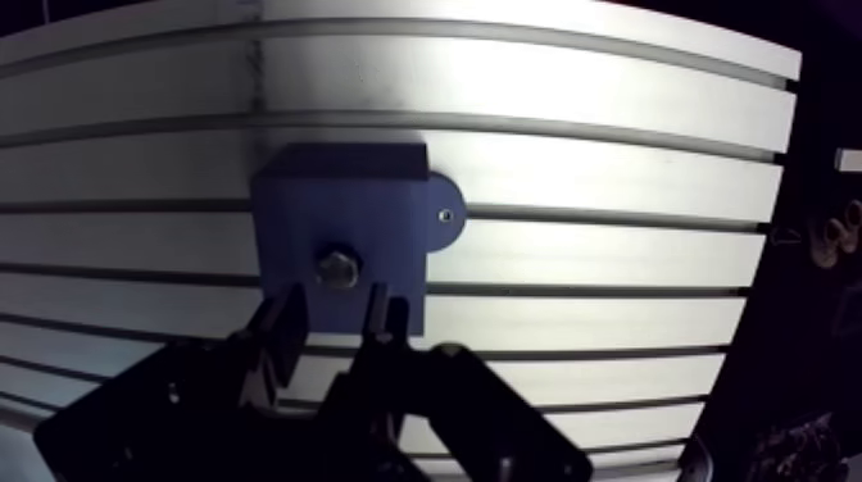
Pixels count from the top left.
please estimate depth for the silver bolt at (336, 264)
Roughly 0.200 meters from the viewpoint.
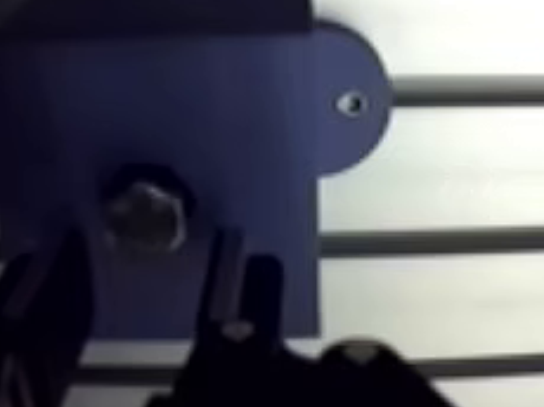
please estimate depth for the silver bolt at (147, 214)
Roughly 0.191 meters from the viewpoint.
